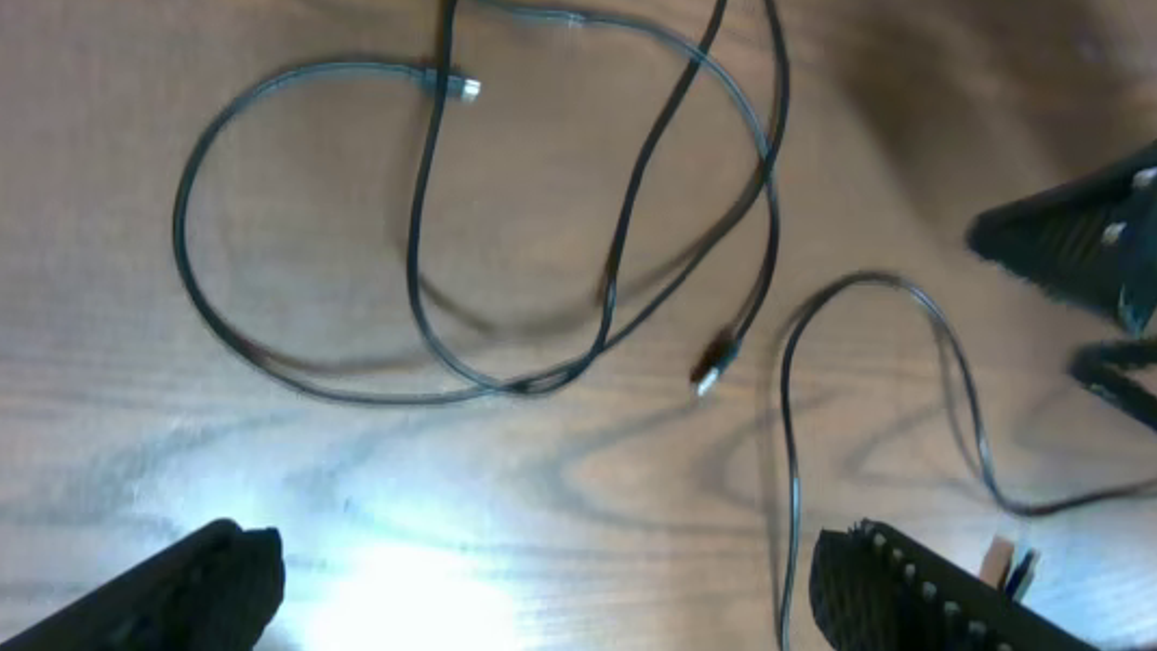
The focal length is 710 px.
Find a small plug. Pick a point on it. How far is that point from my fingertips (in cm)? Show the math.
Where the fingertips would meet: pixel (545, 562), depth ≈ 9.5 cm
Small plug: pixel (723, 349), depth ≈ 38.9 cm
Forward = object depth − fingertip depth = 38.9 − 9.5 = 29.4 cm
Right of the fingertips ≈ 9.5 cm
Down from the fingertips ≈ -1.4 cm
Distance = √(forward² + right² + down²) = √(29.4² + 9.5² + (-1.4)²) = 30.9 cm
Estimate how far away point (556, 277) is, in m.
0.357
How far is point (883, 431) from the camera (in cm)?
42.9
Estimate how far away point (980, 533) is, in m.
0.459
